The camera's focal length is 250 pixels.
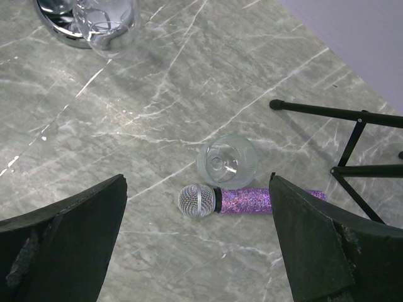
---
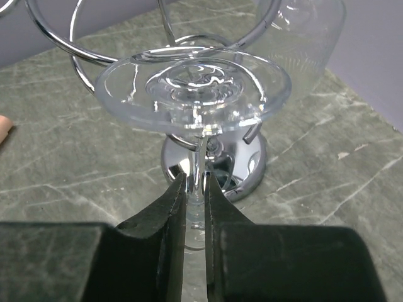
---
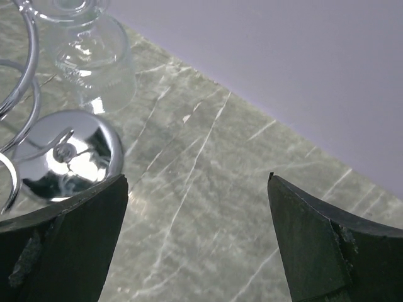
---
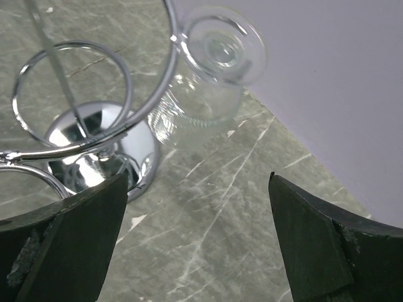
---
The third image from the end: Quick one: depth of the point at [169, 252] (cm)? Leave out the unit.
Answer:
7.5
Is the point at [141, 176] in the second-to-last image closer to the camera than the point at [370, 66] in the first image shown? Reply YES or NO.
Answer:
YES.
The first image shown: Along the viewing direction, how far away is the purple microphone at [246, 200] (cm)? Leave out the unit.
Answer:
37.2
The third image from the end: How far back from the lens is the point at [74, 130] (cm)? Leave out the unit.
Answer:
41.5
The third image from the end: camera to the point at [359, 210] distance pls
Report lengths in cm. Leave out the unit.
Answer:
29.5
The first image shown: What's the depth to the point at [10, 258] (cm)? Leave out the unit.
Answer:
6.2
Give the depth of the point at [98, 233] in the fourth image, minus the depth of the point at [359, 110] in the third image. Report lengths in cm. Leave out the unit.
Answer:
-21.9
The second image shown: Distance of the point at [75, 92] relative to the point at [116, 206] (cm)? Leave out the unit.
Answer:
25.4
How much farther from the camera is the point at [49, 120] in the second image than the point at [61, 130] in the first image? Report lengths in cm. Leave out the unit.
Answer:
6.4
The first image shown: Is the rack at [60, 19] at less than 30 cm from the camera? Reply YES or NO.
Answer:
NO.
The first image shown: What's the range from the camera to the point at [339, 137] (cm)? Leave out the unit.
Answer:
46.0
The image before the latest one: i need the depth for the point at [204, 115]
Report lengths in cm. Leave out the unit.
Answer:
41.5
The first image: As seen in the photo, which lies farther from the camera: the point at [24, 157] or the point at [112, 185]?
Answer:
point at [24, 157]
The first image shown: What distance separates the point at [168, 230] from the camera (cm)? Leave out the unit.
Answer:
38.6
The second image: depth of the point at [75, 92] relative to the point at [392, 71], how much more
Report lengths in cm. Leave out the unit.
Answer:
13.5
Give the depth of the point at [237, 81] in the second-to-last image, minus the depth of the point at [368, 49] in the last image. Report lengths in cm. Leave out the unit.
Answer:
13.0
